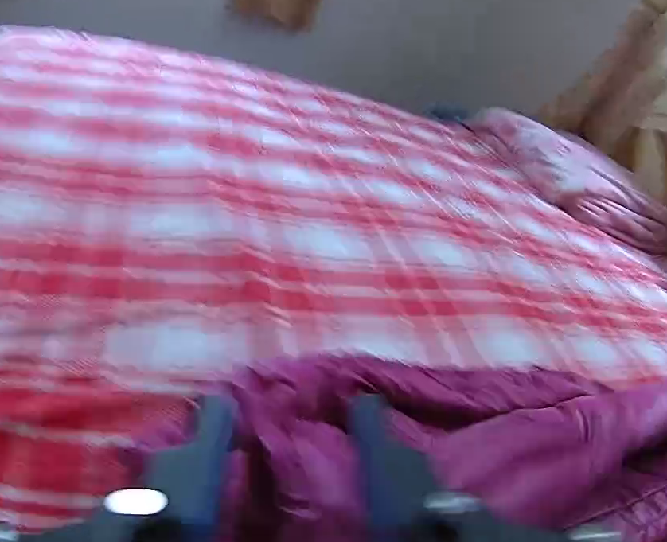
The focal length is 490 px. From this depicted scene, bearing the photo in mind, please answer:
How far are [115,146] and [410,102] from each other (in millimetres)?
1974

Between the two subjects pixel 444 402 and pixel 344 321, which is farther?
pixel 344 321

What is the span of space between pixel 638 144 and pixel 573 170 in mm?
513

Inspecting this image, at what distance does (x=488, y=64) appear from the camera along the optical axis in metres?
2.276

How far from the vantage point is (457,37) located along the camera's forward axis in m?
2.169

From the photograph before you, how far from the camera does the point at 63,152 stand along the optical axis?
0.516 meters

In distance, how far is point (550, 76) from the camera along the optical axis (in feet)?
6.620

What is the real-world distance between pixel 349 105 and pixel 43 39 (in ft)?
2.817

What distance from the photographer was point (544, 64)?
2.048 meters

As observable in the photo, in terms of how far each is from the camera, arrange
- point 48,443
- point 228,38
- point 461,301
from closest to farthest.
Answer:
point 48,443, point 461,301, point 228,38

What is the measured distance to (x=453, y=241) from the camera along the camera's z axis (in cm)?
67.2

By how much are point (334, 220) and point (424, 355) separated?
9.11 inches

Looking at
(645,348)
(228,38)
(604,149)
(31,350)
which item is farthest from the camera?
(228,38)

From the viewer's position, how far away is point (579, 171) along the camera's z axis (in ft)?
3.753

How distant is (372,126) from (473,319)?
78.0 centimetres

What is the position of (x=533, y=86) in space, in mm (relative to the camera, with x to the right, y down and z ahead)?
(998, -903, 2154)

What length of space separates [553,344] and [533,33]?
2.135 meters

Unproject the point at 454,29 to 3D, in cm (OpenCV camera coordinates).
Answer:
(61.3, -117.7, 214.5)

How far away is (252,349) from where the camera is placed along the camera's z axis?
0.350 metres

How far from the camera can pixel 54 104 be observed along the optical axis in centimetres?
63.9

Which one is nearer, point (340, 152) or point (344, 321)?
point (344, 321)

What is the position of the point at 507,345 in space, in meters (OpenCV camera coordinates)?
(0.182, 0.076, 0.486)

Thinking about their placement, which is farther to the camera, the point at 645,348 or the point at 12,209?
the point at 645,348
